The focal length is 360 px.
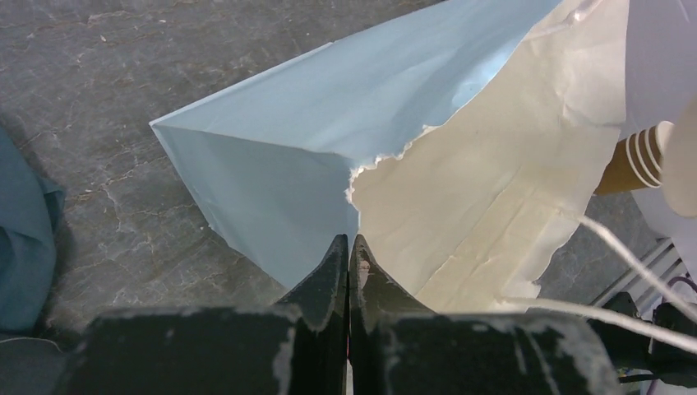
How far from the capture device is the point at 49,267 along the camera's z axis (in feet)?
0.819

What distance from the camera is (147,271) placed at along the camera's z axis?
0.994 feet

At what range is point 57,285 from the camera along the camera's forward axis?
10.83 inches

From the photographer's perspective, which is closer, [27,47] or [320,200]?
[320,200]

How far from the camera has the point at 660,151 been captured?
478 millimetres

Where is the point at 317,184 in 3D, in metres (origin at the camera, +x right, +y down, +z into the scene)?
(-0.014, -0.005, 0.134)

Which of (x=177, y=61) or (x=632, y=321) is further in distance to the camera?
(x=632, y=321)

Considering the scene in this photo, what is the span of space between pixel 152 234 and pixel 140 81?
151 mm

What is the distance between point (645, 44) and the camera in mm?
609

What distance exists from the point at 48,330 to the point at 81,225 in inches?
3.20

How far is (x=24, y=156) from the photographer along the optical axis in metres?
0.288

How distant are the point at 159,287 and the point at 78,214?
0.293 feet

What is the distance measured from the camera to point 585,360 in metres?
0.031

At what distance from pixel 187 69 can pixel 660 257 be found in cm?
81.3

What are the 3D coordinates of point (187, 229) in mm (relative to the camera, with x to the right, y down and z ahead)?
(-153, 28, 325)

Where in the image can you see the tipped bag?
(329, 107)

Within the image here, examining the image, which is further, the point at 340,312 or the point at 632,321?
the point at 632,321

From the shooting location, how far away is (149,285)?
0.301 metres
